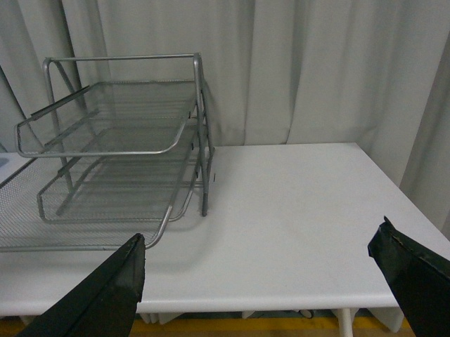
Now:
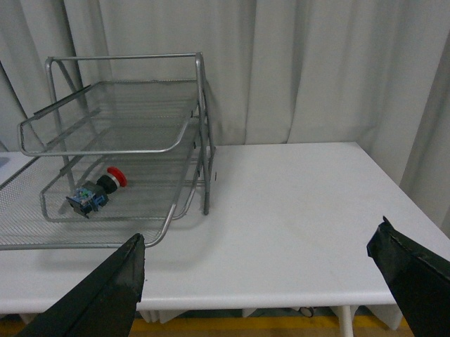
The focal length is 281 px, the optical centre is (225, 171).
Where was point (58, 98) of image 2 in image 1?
[55, 99]
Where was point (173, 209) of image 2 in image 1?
[169, 211]
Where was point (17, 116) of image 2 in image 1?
[15, 117]
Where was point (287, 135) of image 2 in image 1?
[287, 135]
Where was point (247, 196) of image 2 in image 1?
[246, 197]
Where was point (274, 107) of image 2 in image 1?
[273, 107]
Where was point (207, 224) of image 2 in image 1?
[205, 225]
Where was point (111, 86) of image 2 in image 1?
[110, 87]
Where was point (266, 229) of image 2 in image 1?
[265, 230]
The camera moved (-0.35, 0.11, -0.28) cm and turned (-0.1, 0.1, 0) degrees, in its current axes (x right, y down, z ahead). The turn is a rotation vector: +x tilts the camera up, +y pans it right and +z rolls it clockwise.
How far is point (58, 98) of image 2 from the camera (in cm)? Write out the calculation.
Same point in image 1: (55, 99)
Lens distortion: small
With the camera's turn undone = (55, 99) rotated by (0.1, -0.1, 0) degrees = (54, 98)
Parallax in x = 54 - 58 = -4 px, too small to triangulate
Estimated depth ≈ 66.0 cm
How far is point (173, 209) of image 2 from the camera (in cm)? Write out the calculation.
Same point in image 1: (169, 211)
Lens distortion: small
With the camera's turn undone = (169, 211) rotated by (0.1, -0.1, 0) degrees = (169, 211)
Parallax in x = 169 - 173 = -4 px, too small to triangulate
Estimated depth ≈ 32.7 cm
